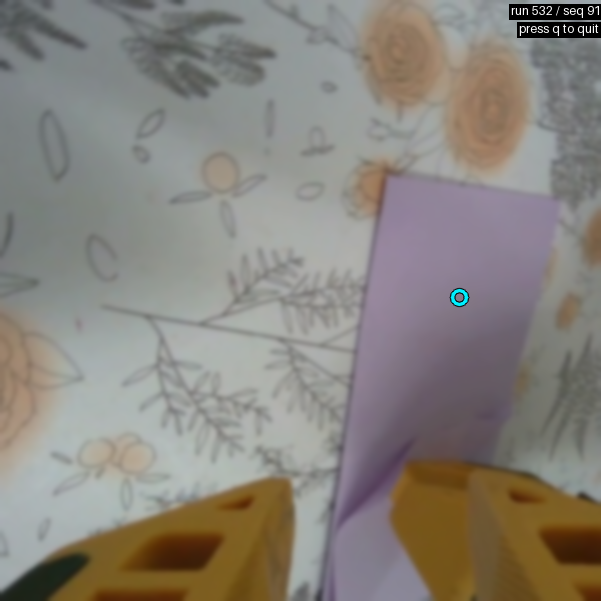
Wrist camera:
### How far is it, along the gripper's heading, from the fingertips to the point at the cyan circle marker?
10.8 centimetres

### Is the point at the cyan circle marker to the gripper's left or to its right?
Right

